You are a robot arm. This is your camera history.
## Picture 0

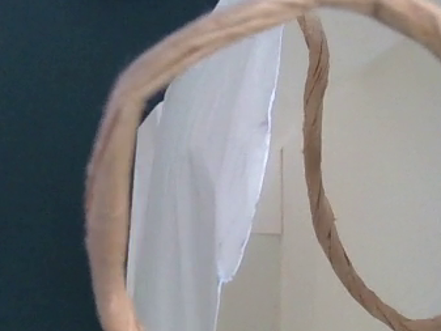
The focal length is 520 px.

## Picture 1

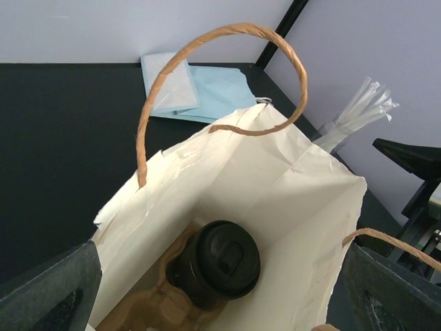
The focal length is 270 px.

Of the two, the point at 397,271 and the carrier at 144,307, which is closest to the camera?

The point at 397,271, I think.

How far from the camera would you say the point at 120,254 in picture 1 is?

I'd say 198mm.

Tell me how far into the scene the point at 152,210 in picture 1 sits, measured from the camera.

I'd say 209mm.

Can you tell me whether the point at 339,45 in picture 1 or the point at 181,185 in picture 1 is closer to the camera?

That would be the point at 181,185 in picture 1.

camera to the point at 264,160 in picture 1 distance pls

273mm.

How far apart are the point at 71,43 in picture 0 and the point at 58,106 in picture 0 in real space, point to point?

About 63mm, straight-line.

